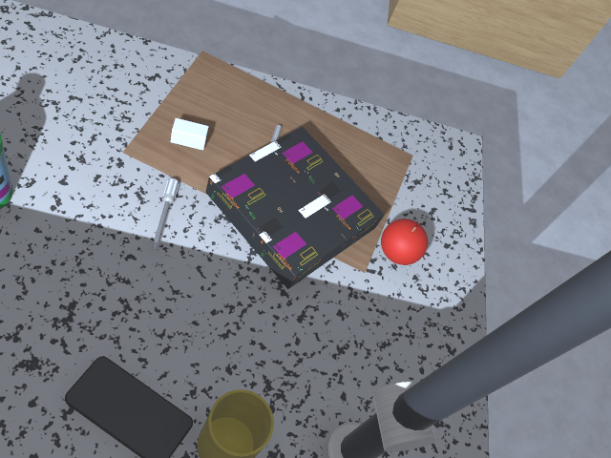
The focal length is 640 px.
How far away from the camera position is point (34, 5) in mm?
1917

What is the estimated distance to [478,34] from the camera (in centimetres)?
225.5

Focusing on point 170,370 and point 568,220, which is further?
point 568,220

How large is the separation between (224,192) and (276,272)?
0.134 metres

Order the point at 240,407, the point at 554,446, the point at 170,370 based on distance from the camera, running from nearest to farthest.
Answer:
the point at 240,407 → the point at 170,370 → the point at 554,446

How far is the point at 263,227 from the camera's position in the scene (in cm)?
89.6

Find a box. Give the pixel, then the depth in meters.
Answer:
(293, 205), 0.927 meters

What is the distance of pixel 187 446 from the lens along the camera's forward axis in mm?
767

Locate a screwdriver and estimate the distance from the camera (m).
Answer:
(167,200), 0.916 m

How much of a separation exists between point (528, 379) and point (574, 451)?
20.2 centimetres

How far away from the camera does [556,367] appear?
5.683 feet

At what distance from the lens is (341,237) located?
920mm

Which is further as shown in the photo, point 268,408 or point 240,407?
point 240,407

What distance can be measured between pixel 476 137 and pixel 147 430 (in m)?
0.752

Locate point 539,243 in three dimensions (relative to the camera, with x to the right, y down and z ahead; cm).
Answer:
(70.6, 4.5, 194.1)

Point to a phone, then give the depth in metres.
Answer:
(129,410), 0.763 metres

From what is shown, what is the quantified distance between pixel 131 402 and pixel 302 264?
0.921 feet

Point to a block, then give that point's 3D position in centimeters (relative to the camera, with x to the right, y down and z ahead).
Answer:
(189, 134), at (-17.3, -14.2, 96.1)

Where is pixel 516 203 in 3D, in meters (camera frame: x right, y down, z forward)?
(0.657, -0.079, 2.001)

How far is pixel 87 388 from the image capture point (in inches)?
30.07

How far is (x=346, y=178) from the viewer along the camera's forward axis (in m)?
0.977
